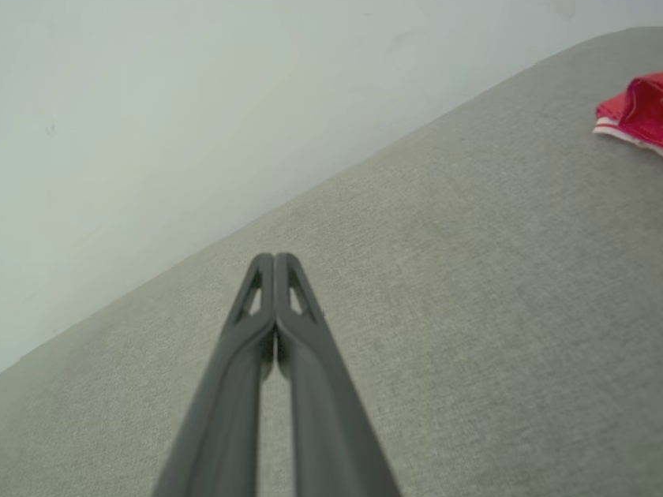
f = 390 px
point-to-point distance the point at column 328, row 129–the point at column 40, row 410 (millimetres) ... 551
the point at column 563, row 31 vs the point at column 640, row 237 nearer ... point at column 640, row 237
estimated depth of the point at column 207, row 173 (millimetres) ... 649
measured depth of the point at column 40, row 410 (millimetres) ... 385
deeper object, the point at column 328, row 129 vs the point at column 492, row 91 ... point at column 328, row 129
depth reading for the point at column 417, row 270 (millimetres) ... 275
estimated 3D distance, the point at column 492, row 91 to the point at column 640, row 237 (millimetres) ... 278
